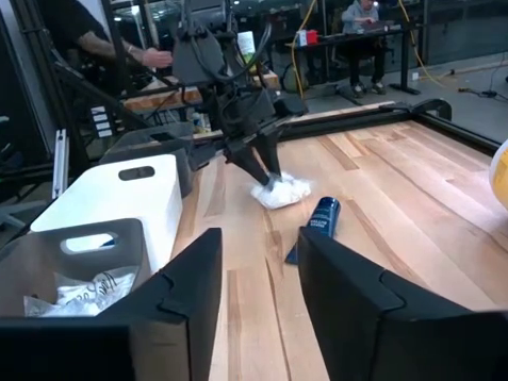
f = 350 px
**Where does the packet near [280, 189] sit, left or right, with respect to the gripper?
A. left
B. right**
B

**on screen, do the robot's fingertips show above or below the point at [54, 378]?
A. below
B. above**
B

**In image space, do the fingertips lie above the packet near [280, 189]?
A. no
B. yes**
A

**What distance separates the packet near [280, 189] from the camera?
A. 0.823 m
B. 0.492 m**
B

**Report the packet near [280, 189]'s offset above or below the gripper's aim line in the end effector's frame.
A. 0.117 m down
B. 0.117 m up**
A

